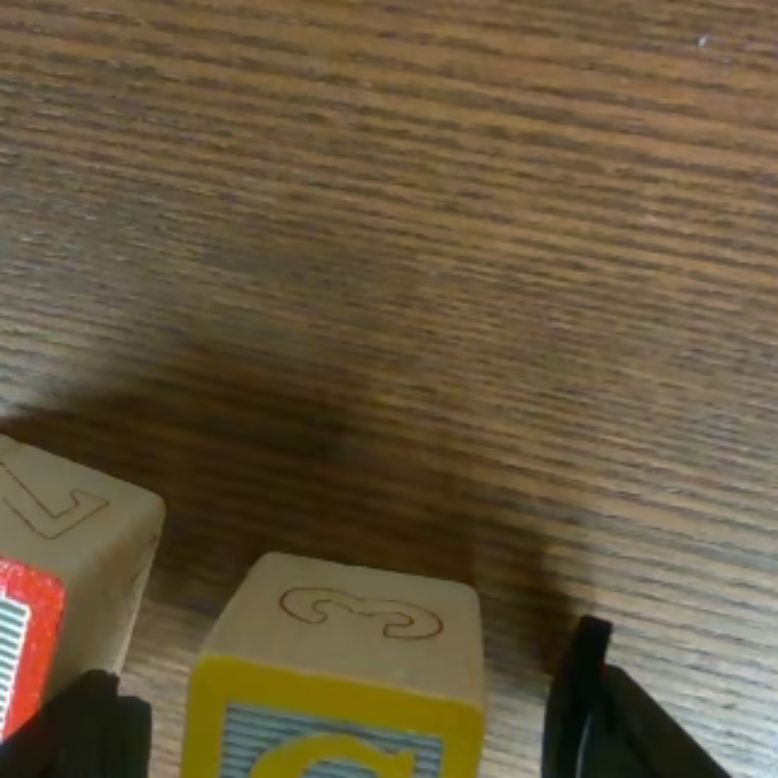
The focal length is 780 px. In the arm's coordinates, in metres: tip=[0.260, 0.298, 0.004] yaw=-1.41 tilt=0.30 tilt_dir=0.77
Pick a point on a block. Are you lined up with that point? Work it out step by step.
Block: pixel (338, 678)
Where the gripper would land: (300, 718)
Offset right in the image: about 0.006 m
Offset up in the image: about 0.014 m
Image right, in the arm's axes = (cos(yaw), sin(yaw)) = (cos(-1.41), sin(-1.41)) = (0.160, -0.987)
Image up, in the arm's axes = (-sin(yaw), cos(yaw)) = (0.987, 0.160)
Move = offset right * image right + offset up * image up = 0.006 * (0.160, -0.987) + 0.014 * (0.987, 0.160) = (0.015, -0.004) m
Target = tip + move = (0.260, 0.298) + (0.015, -0.004) = (0.275, 0.294) m
Length of the move = sqrt(0.015^2 + (-0.004)^2) = 0.016 m
Lined up (within 0.02 m)? 0.016 < 0.02, so yes
